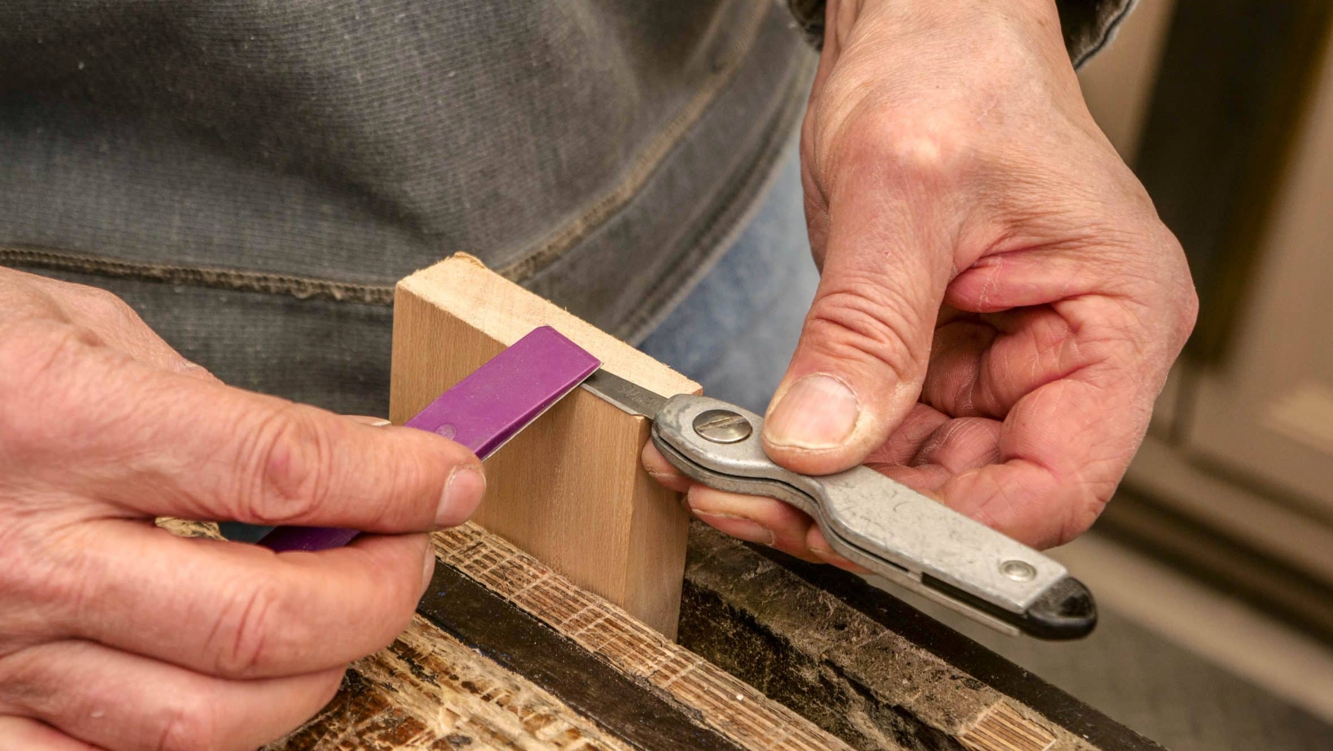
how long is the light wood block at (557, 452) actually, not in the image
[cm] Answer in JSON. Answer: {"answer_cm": 8.7}
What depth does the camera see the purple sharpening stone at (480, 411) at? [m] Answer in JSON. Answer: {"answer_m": 0.320}
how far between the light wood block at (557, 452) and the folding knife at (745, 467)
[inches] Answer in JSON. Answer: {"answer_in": 1.6}
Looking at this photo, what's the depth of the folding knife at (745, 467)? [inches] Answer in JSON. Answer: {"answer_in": 12.9}
